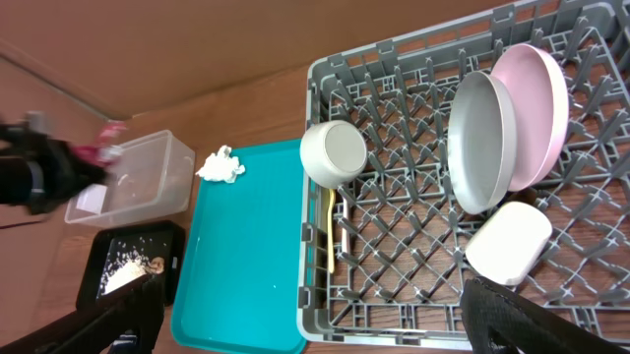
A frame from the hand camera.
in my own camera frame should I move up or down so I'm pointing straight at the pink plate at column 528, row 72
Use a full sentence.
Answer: Pointing the TCP at the pink plate means moving it in the image up.
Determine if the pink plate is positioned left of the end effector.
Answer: No
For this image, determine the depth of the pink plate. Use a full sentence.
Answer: In this image, the depth of the pink plate is roughly 390 mm.
